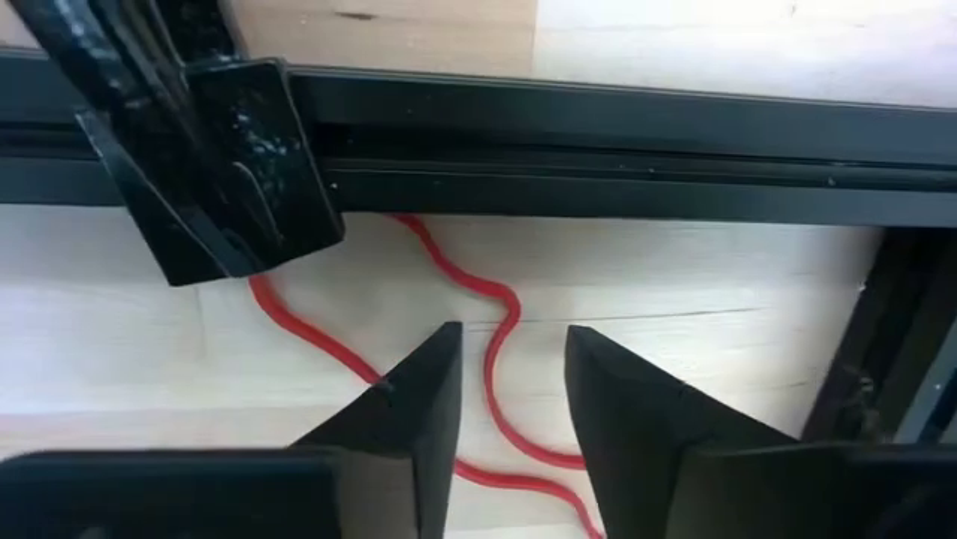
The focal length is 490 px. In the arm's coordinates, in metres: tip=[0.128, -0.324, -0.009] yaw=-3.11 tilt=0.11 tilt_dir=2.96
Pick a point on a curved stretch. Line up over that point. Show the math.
Curved stretch: pixel (509, 324)
Where the gripper would land: (519, 343)
Gap right in the picture ≈ -0.003 m
Gap up in the picture ≈ 0.006 m
Picture right, in the arm's axes = (cos(yaw), sin(yaw)) = (cos(-3.11), sin(-3.11)) = (-1.000, -0.032)
Picture up, in the arm's axes = (-sin(yaw), cos(yaw)) = (0.032, -1.000)
Move = gap right * picture right + gap up * picture up = -0.003 * (-1.000, -0.032) + 0.006 * (0.032, -1.000) = (0.003, -0.006) m
Goal = tip + move = (0.128, -0.324) + (0.003, -0.006) = (0.131, -0.330) m
Distance to move = sqrt(0.003^2 + (-0.006)^2) = 0.007 m
Lined up before the move (within 0.02 m)? 0.007 < 0.02, so yes
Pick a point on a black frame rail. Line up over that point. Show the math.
Black frame rail: pixel (600, 135)
Where the gripper would land: (519, 343)
Gap right in the picture ≈ 0.007 m
Gap up in the picture ≈ 0.050 m
Picture right, in the arm's axes = (cos(yaw), sin(yaw)) = (cos(-3.11), sin(-3.11)) = (-1.000, -0.032)
Picture up, in the arm's axes = (-sin(yaw), cos(yaw)) = (0.032, -1.000)
Move = gap right * picture right + gap up * picture up = 0.007 * (-1.000, -0.032) + 0.050 * (0.032, -1.000) = (-0.005, -0.050) m
Goal = tip + move = (0.128, -0.324) + (-0.005, -0.050) = (0.123, -0.374) m
Distance to move = sqrt((-0.005)^2 + (-0.050)^2) = 0.050 m
Lined up before the move (within 0.02 m)? 0.050 >= 0.02, so no
